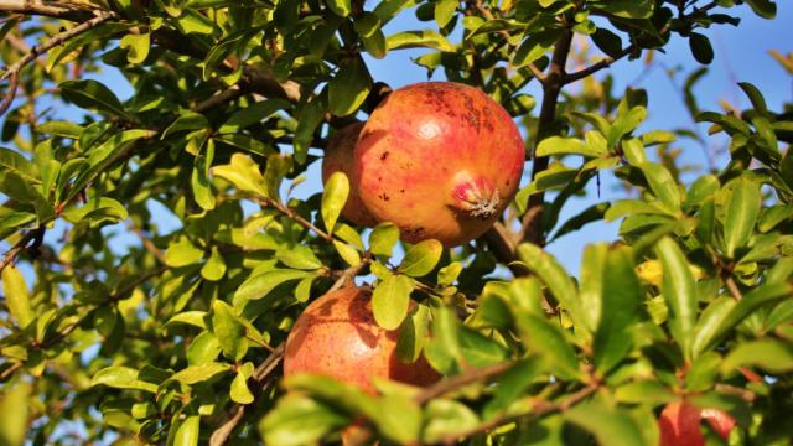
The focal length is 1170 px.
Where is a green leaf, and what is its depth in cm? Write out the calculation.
Location: (616, 309)
Opposite edges: (606, 371), (625, 248)
Span in the image = √((625 - 606)² + (371 - 248)²) = 124 px
True span ≈ 4.8 cm
Depth = focal length · true span / span in the image = 1170 · 4.8 / 124 = 45.3 cm
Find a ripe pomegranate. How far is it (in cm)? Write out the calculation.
Location: (439, 161)
Opposite edges: (354, 166), (523, 157)
Span in the image = √((523 - 354)² + (166 - 157)²) = 169 px
True span ≈ 8.8 cm
Depth = focal length · true span / span in the image = 1170 · 8.8 / 169 = 60.9 cm
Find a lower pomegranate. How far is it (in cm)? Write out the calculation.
Location: (348, 343)
Opposite edges: (295, 323), (439, 377)
Span in the image = √((439 - 295)² + (377 - 323)²) = 154 px
True span ≈ 7.7 cm
Depth = focal length · true span / span in the image = 1170 · 7.7 / 154 = 58.5 cm
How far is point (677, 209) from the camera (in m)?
0.594
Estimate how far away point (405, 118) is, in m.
0.612
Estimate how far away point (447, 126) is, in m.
0.606
